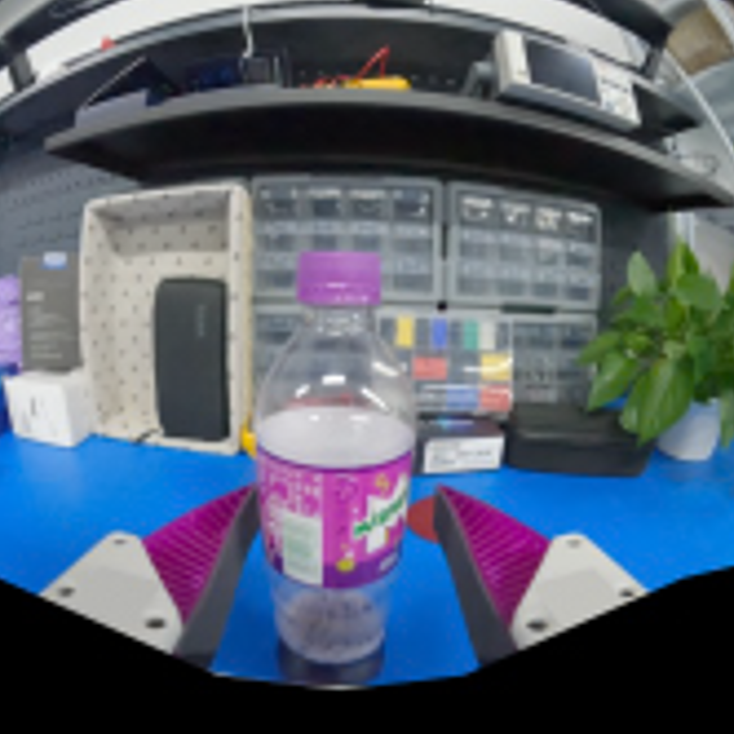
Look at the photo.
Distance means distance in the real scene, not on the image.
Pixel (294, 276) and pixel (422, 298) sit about 185 millimeters from each other.
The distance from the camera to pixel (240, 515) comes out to 132 millimeters.
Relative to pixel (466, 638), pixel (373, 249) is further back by 314 millimeters.
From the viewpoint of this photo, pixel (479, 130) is 416 millimeters away.
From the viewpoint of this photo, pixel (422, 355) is 510 millimeters away.
